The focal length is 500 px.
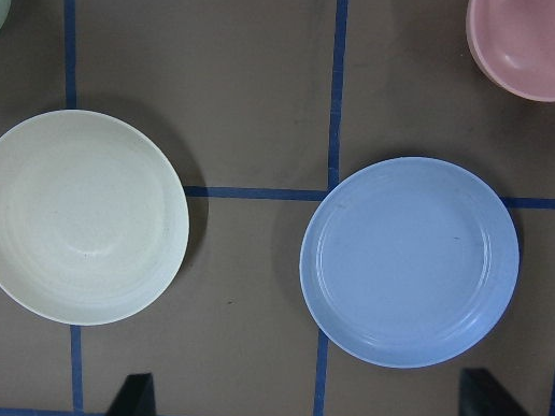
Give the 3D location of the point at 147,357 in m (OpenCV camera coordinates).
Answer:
(-0.131, 0.151, 0.503)

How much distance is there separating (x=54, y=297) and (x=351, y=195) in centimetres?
30.0

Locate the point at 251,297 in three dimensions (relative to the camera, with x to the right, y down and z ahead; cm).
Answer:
(-2.6, 8.8, 49.2)

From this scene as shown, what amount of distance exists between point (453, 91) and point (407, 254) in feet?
0.517

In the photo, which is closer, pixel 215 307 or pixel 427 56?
pixel 427 56

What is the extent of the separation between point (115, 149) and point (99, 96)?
5.3 centimetres

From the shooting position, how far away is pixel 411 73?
45.3 cm

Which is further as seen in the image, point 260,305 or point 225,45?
point 260,305

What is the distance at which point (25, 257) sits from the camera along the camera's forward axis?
47.4 centimetres

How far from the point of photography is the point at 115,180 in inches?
18.23

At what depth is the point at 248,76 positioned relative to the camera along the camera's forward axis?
1.488 feet

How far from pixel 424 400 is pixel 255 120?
33.0cm

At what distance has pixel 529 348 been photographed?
0.502 meters

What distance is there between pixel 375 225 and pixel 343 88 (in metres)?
0.132

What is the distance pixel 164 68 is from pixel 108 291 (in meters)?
0.219

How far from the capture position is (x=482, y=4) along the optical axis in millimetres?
425

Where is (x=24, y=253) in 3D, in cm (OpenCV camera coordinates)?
(-24.2, 4.3, 47.3)

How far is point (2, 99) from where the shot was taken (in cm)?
45.8

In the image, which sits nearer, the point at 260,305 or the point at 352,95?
the point at 352,95

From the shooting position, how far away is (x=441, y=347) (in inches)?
19.17

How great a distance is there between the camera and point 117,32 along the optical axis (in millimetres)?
447
